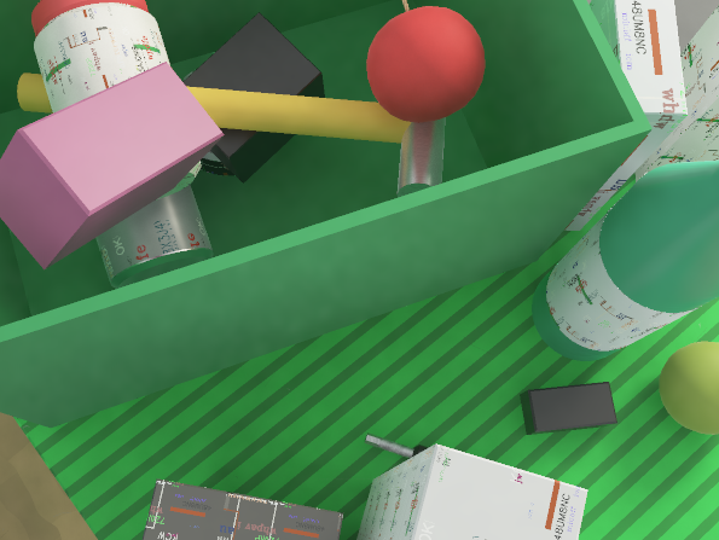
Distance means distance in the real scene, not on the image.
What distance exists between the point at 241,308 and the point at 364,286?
8.9 cm

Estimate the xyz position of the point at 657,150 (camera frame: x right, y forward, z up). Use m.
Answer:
(0.223, 0.596, 0.089)

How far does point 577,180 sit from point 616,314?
3.56 inches

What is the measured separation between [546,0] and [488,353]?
0.840ft

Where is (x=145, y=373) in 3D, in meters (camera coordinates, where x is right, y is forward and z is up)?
(-0.138, 0.506, -0.067)

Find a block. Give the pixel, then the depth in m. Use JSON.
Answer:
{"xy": [98, 162], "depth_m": 0.358}

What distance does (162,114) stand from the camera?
39.2cm

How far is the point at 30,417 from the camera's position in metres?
0.506

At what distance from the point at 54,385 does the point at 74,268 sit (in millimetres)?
154

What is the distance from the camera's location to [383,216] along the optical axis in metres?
0.381

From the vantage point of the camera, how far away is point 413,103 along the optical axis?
45.2cm

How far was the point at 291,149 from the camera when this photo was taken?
0.627 metres

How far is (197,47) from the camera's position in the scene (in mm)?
635

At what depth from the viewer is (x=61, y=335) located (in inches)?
14.76

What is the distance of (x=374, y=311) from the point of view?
573 mm
